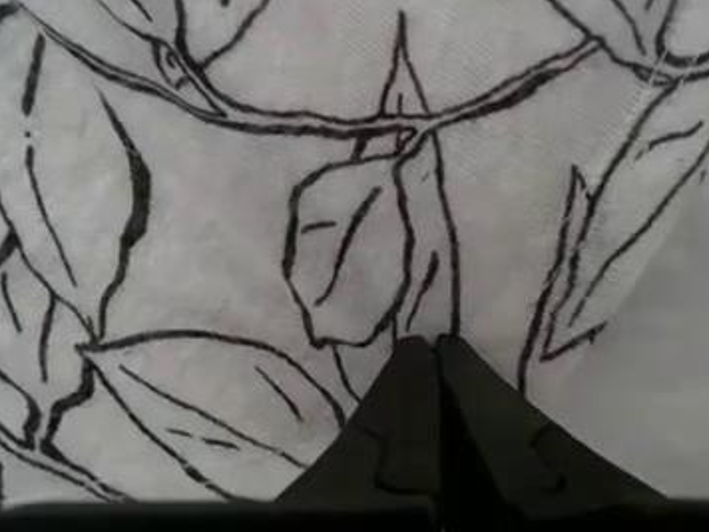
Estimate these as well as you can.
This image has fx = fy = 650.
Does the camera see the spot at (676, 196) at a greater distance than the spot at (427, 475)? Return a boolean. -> true
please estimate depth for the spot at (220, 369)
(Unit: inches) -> ~4.7 inches
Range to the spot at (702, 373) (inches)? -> ~4.5 inches
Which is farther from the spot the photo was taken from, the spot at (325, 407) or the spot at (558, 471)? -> the spot at (325, 407)
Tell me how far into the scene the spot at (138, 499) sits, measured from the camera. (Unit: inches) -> ~5.1 inches
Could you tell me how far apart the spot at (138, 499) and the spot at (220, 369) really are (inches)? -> ~1.4 inches
